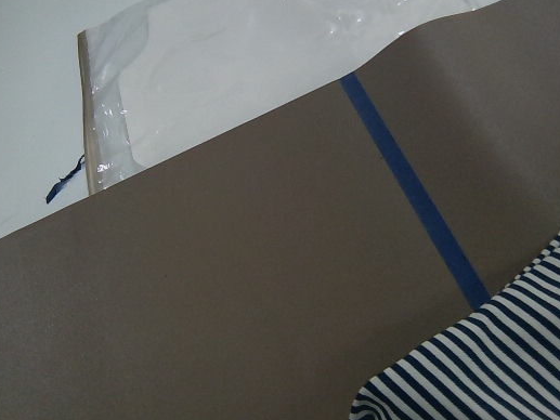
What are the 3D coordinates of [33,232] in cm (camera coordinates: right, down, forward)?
(-15.9, 1.4, 32.5)

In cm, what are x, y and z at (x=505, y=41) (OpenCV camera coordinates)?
(12.9, -9.7, 28.6)

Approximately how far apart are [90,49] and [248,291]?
1.296 feet

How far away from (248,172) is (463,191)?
0.120m

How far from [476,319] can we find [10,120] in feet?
1.651

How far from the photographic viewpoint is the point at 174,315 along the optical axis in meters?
0.274

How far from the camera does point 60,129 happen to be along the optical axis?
502 millimetres

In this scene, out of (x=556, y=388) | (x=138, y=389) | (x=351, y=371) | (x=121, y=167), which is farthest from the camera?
(x=121, y=167)

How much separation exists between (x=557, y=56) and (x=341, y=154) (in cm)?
12.9

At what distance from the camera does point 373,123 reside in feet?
0.942

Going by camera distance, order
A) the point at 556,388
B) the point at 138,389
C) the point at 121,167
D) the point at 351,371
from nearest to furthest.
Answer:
1. the point at 556,388
2. the point at 351,371
3. the point at 138,389
4. the point at 121,167

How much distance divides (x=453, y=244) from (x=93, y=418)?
0.203 meters

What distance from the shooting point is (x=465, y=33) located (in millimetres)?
295

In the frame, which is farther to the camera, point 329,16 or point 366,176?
point 329,16

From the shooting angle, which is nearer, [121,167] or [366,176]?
[366,176]

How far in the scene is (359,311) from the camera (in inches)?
9.74

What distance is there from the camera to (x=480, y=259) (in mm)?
241

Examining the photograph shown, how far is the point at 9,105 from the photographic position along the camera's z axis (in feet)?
1.769

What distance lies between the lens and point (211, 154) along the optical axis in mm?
311

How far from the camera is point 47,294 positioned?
302mm

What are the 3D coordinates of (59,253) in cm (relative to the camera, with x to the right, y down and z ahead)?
(-13.6, 2.7, 31.2)

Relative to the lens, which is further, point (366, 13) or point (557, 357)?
point (366, 13)

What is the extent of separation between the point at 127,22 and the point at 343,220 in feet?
1.303
